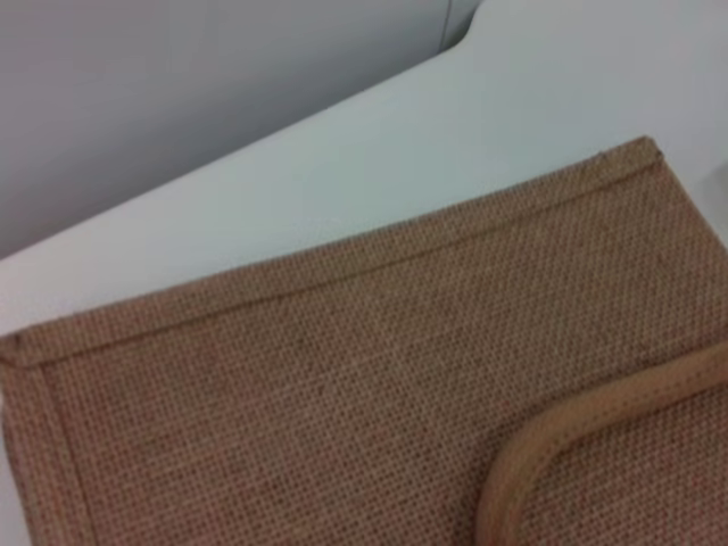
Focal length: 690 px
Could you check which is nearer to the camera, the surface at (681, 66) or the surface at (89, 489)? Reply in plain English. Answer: That would be the surface at (89, 489).
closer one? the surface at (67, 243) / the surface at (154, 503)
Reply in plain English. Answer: The surface at (154, 503) sits closer.
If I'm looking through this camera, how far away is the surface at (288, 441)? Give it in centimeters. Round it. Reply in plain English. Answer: I'd estimate 24 centimetres.
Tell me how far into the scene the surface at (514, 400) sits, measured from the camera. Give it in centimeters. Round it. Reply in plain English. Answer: Maybe 25 centimetres.
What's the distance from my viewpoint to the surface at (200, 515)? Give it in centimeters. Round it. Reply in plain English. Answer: I'd say 22 centimetres.
